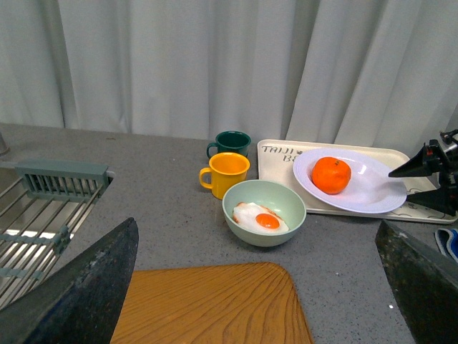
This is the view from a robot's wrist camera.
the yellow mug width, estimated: 8.9 cm
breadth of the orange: 7.2 cm
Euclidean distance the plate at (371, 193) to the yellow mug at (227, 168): 30.8 cm
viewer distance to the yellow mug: 57.5 cm
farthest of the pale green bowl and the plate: the plate
